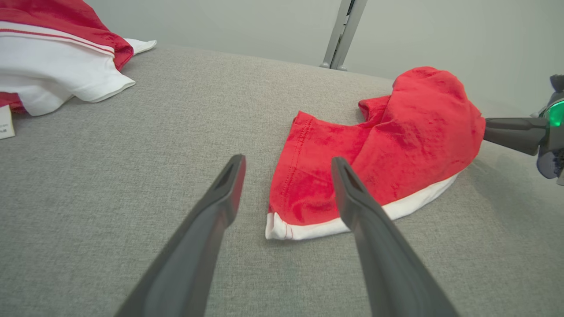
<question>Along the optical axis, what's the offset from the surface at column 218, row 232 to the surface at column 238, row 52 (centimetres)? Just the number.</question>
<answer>66.4</answer>
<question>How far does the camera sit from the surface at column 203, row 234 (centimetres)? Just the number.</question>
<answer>6.7</answer>
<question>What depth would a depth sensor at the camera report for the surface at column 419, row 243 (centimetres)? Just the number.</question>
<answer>18.5</answer>
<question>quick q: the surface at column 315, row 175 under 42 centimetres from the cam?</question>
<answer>Yes.</answer>
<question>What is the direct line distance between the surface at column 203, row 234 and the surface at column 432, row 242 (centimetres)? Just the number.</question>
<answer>20.8</answer>
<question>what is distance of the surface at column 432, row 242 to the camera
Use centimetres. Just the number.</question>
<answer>18.7</answer>
